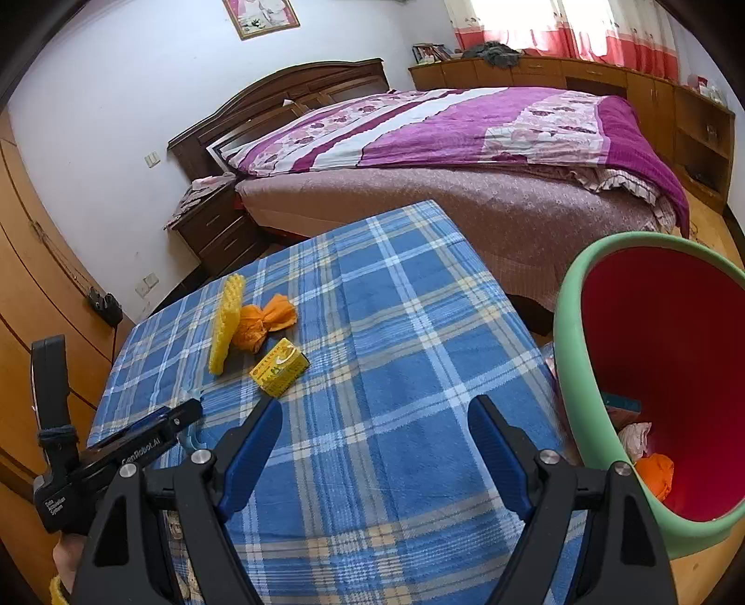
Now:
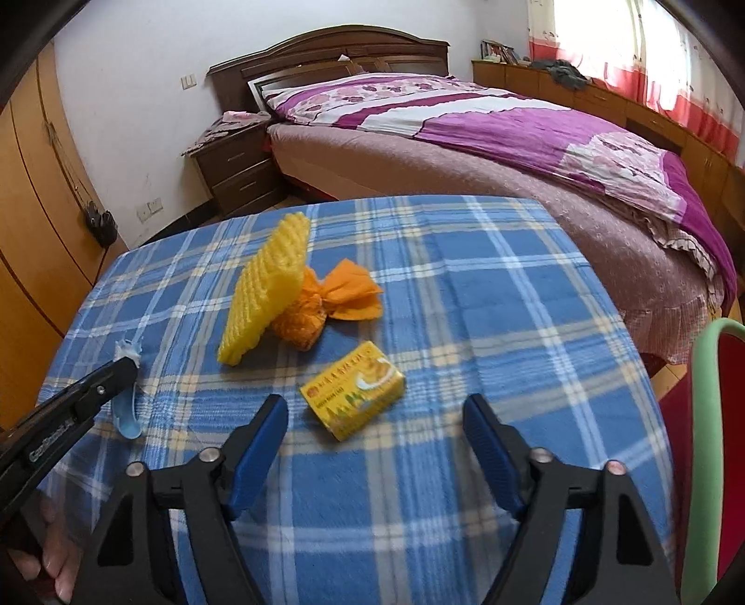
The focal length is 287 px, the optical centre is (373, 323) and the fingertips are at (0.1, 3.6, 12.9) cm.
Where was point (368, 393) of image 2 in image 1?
[282, 365]
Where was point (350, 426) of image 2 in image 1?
[275, 387]
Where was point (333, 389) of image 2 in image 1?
[265, 368]
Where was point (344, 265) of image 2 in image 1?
[275, 297]
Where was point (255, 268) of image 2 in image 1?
[219, 313]
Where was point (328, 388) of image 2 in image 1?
[262, 368]
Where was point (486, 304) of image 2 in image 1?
[364, 297]
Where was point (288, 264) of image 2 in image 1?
[229, 306]
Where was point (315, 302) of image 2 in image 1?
[258, 324]
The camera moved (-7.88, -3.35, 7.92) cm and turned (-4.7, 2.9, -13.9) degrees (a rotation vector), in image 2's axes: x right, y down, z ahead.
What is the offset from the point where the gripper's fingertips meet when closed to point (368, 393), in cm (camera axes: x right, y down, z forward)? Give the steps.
In image 1: (282, 365)
Lens distortion: too large to triangulate
Depth by eye ~ 12.0 cm
Right of the camera = (x - centre x) * depth / focal length = (368 - 373) * 12.0 / 287 = -0.2 cm
Down from the camera = (y - centre y) * depth / focal length = (393 - 323) * 12.0 / 287 = 2.9 cm
From the fingertips = (right, down, depth) - fingertips = (-0.2, 2.9, 12.0) - (0.1, 3.6, 12.9) = (-0.3, -0.7, -0.9) cm
Between the fingers? yes
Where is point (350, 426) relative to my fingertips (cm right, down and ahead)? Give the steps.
In image 1: (275, 387)
Lens distortion: too large to triangulate
Depth by eye ~ 11.9 cm
Right of the camera ~ -1.0 cm
Down from the camera ~ 4.5 cm
From the fingertips = (right, down, depth) - fingertips = (-1.0, 4.5, 11.9) - (0.1, 3.6, 12.9) = (-1.1, 0.9, -1.0) cm
Between the fingers? yes
